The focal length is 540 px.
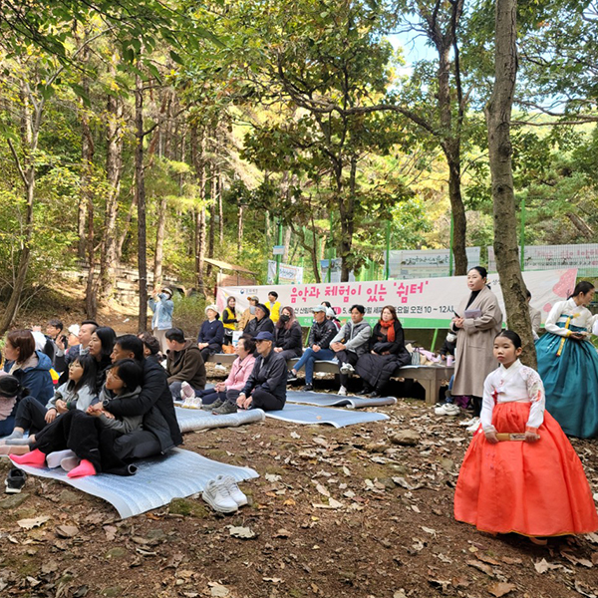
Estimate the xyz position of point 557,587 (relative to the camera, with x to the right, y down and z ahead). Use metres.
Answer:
(1.63, 1.81, 3.39)

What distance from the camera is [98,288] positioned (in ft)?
66.5

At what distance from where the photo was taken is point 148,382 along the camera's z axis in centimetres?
448

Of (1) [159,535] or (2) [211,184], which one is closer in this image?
(1) [159,535]

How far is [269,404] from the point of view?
704 centimetres

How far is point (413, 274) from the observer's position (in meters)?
12.8

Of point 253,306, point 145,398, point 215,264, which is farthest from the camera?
point 215,264

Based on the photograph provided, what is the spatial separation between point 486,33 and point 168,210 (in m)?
18.4

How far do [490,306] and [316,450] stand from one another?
9.59 feet

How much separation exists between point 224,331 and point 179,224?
18982 mm

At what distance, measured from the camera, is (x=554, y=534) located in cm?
354

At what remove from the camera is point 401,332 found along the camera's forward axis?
8742mm

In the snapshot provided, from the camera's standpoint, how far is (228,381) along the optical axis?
767 cm

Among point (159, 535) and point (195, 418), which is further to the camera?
point (195, 418)

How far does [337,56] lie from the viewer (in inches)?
409

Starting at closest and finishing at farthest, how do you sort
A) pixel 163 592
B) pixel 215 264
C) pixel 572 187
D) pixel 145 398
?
1. pixel 163 592
2. pixel 145 398
3. pixel 572 187
4. pixel 215 264

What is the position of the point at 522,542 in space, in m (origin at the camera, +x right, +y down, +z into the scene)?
(1.59, 1.73, 3.83)

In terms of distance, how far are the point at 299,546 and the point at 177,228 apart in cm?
2723

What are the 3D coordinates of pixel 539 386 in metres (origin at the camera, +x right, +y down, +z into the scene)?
(1.71, 0.62, 3.83)

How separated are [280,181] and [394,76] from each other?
9657 mm

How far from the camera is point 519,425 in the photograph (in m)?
3.81

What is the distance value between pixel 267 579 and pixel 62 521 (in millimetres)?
1455

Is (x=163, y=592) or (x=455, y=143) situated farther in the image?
(x=455, y=143)
